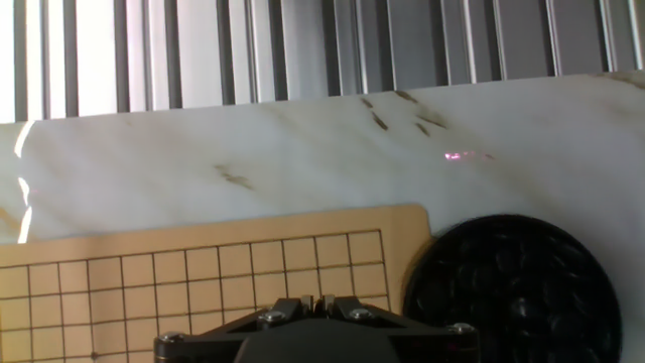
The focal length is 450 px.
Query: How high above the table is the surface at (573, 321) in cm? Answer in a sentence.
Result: Its height is 3.9 cm.
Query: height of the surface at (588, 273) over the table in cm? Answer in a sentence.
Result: It's 4.4 cm up.
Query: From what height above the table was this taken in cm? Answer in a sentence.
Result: The camera is at 32.9 cm.
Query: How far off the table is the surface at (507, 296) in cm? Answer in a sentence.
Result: It's 3.5 cm up.
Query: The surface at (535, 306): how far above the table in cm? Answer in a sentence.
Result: It's 3.7 cm up.
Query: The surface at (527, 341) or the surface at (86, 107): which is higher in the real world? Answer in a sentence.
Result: It's the surface at (527, 341).
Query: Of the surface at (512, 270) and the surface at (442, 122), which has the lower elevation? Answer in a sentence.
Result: The surface at (442, 122) is lower.
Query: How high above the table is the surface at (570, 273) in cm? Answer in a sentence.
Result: It's 4.1 cm up.
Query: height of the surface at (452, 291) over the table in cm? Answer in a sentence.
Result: Its height is 4.0 cm.
